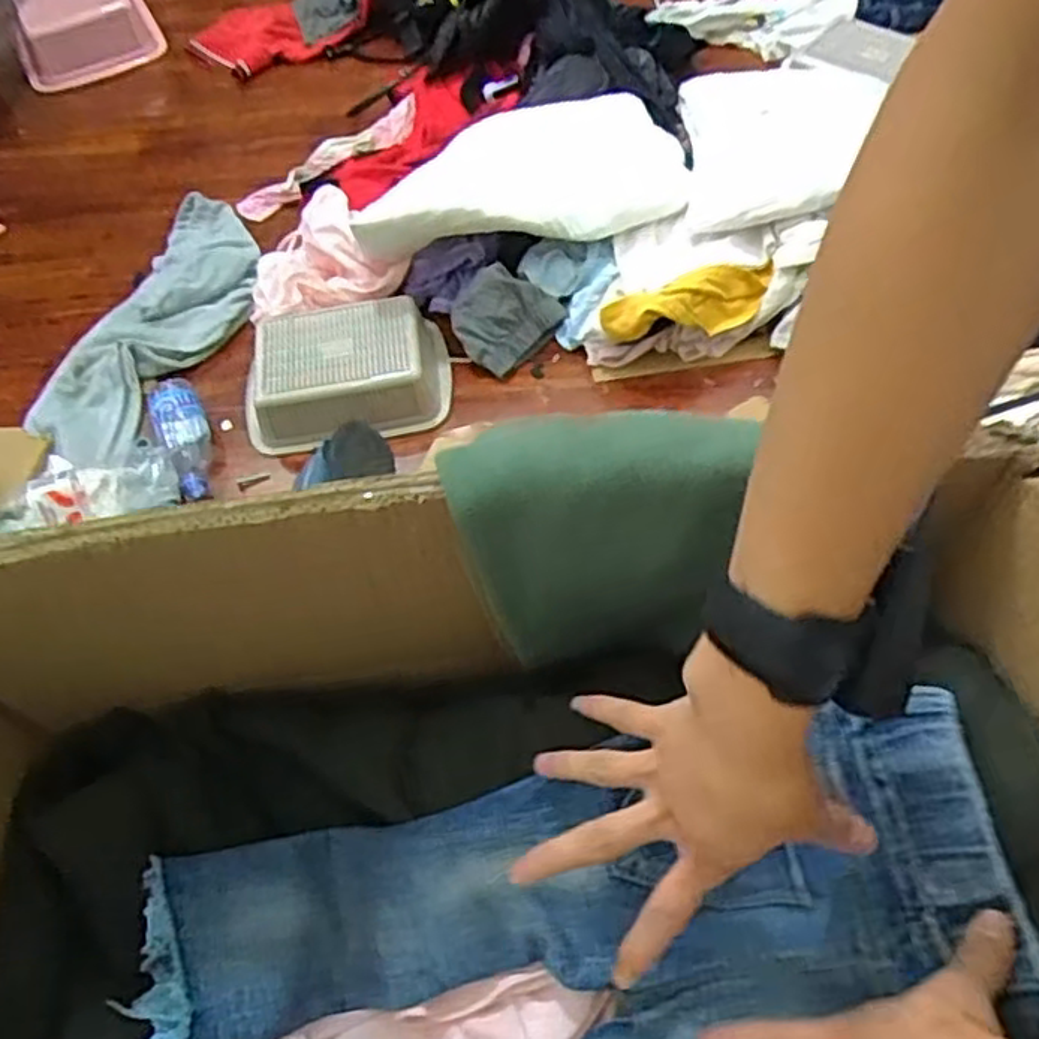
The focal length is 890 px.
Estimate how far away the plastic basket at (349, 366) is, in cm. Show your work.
Opposite edges: (244, 397), (451, 360)
Real span ≈ 27.0 cm
Span in pixels = sqrt((451 - 244)^2 + (397 - 360)^2) = 210 px
Depth = focal length * real span / span in pixels = 890 * 27.0 / 210 = 114.4 cm
